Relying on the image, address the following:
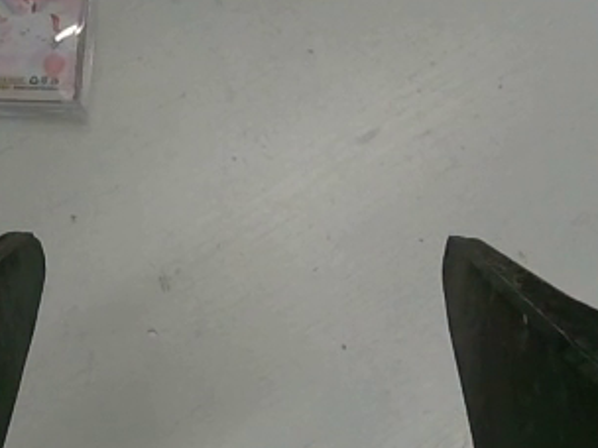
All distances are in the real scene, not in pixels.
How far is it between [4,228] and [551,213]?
8.79 inches

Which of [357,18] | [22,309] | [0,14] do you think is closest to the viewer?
[22,309]

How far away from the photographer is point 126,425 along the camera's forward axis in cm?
29.8

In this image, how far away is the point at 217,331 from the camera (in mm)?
306

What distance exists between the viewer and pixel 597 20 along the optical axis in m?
0.340

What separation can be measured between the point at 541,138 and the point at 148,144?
165mm

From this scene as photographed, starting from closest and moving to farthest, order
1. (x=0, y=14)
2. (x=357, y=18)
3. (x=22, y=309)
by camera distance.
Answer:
(x=22, y=309)
(x=0, y=14)
(x=357, y=18)

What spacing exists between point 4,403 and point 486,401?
0.080 m

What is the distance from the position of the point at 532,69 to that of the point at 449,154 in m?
0.054

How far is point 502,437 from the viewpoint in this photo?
11.6 cm

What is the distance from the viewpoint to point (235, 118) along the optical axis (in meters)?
0.320

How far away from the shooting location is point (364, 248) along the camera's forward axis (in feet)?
1.036

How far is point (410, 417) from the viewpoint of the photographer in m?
0.307

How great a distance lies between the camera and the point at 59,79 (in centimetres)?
30.3

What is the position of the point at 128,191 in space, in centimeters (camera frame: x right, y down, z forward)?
(-6.9, -1.3, 31.2)

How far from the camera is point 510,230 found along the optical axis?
0.322 metres

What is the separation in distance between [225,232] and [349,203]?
5.2 cm

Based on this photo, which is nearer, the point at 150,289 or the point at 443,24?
the point at 150,289

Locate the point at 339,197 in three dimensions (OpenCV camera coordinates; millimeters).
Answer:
(16, -11, 318)

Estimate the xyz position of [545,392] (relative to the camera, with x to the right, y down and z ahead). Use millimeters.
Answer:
(31, 21, 98)

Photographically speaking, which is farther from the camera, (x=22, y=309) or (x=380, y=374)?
(x=380, y=374)

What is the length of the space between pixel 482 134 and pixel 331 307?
97 millimetres
